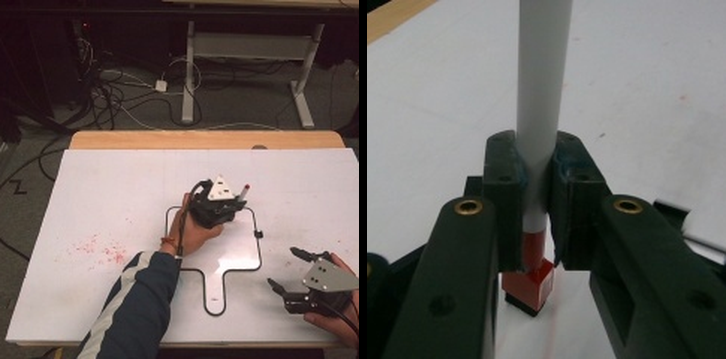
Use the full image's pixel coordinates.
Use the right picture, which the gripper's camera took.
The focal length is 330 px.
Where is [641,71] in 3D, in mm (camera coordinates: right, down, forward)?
(70, -82, 252)

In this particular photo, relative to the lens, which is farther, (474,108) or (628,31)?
(628,31)

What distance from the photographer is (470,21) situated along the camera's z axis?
0.308 metres

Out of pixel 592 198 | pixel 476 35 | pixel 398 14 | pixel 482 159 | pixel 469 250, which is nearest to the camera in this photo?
pixel 469 250

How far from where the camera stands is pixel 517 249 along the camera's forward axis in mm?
80

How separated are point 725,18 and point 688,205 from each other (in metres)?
0.227

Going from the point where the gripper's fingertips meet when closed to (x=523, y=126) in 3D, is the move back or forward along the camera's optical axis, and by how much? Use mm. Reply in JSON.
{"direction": "back", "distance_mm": 20}

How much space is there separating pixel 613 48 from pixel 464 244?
0.254 m

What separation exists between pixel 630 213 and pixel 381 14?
399 millimetres

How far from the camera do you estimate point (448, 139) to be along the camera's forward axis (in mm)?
199

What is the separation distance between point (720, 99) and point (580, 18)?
154mm

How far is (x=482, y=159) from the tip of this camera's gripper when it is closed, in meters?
0.088

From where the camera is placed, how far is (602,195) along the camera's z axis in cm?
8.1

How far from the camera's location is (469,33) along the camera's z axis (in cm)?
29.2

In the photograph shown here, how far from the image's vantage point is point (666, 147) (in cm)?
19.7

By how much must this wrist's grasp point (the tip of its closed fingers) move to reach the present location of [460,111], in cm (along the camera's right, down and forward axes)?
(-5.3, -4.2, 11.0)

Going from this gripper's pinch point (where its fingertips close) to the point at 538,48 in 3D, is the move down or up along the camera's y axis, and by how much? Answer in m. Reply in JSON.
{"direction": "up", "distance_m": 0.026}

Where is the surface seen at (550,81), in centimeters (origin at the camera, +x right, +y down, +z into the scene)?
(0.1, -2.4, 8.0)

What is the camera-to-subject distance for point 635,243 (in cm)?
6.3

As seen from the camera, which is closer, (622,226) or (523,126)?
(622,226)

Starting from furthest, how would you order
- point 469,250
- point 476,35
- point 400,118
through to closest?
point 476,35 > point 400,118 > point 469,250

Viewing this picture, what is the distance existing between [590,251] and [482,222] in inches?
1.26

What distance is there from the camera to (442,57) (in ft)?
0.866

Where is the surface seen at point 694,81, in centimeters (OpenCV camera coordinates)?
(10.4, -7.0, 24.3)

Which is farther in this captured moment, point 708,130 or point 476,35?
point 476,35

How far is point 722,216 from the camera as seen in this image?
0.166 m

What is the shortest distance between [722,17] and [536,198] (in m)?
0.308
